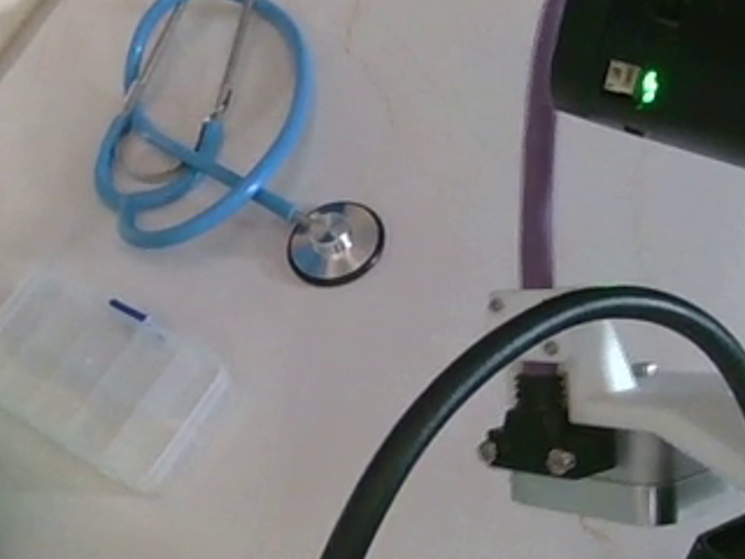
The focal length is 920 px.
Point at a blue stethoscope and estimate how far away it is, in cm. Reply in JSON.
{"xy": [336, 241], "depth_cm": 41.3}
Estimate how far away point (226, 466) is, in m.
0.384
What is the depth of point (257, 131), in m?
0.474
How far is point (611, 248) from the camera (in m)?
0.379
